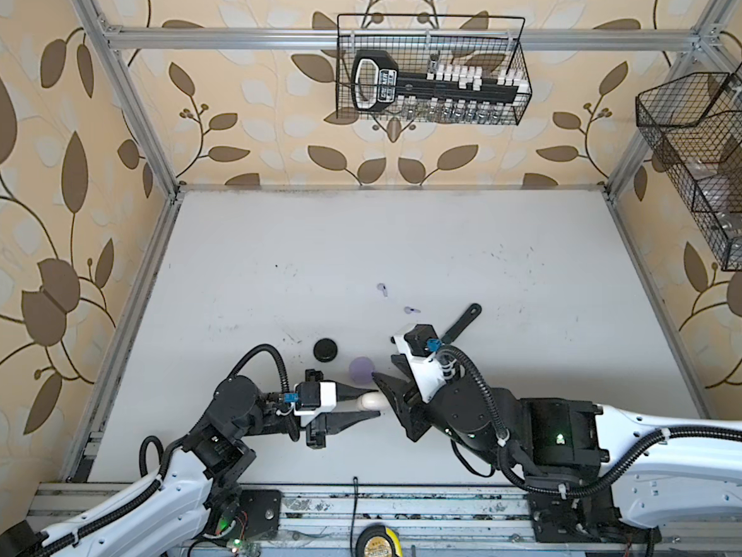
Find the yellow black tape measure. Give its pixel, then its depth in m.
(380, 554), 0.690 m
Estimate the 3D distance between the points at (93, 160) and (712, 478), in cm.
106.6
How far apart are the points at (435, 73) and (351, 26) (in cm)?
21.6
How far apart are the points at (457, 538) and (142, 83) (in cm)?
107.9
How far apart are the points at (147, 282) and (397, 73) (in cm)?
73.3
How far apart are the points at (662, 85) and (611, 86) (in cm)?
19.2
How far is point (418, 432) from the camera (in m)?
0.584
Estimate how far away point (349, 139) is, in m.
1.139
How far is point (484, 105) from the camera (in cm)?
87.3
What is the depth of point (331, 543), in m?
0.728
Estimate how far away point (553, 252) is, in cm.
110.5
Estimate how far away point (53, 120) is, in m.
0.819
